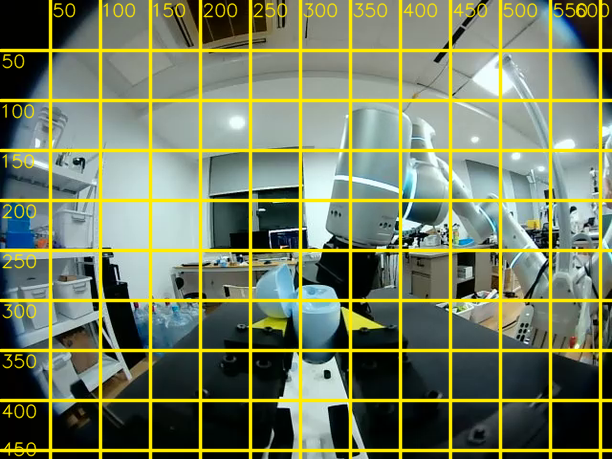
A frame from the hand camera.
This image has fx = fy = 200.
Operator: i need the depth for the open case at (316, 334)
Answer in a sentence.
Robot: Along the camera's viewing axis, the open case at (316, 334) is 3.7 inches out.
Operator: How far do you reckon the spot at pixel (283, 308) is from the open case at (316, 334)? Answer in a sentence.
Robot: The segment joining the spot at pixel (283, 308) and the open case at (316, 334) has a length of 0.8 inches.
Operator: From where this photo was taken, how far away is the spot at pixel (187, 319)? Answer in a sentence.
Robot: From where the picture was taken, the spot at pixel (187, 319) is about 50.9 inches away.
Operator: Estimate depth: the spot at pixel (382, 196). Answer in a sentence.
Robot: In this image, the depth of the spot at pixel (382, 196) is roughly 8.9 inches.
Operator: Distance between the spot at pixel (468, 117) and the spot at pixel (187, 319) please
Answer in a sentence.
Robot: The 3D distance between the spot at pixel (468, 117) and the spot at pixel (187, 319) comes to 152.2 inches.
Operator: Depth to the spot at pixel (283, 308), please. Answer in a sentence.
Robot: Along the camera's viewing axis, the spot at pixel (283, 308) is 3.8 inches out.
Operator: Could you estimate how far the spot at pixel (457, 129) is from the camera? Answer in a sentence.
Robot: The spot at pixel (457, 129) is at a depth of 84.1 inches.
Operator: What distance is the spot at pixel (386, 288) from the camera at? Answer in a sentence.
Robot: The spot at pixel (386, 288) has a depth from the camera of 29.5 inches.
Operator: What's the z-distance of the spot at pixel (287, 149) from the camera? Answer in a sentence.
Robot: Relative to the camera, the spot at pixel (287, 149) sits at a depth of 118.3 inches.
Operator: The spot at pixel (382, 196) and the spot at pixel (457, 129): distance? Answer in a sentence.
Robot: The distance from the spot at pixel (382, 196) to the spot at pixel (457, 129) is 124.5 inches.
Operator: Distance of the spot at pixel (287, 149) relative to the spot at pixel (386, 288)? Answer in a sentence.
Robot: The spot at pixel (386, 288) and the spot at pixel (287, 149) sit about 111.8 inches from each other.
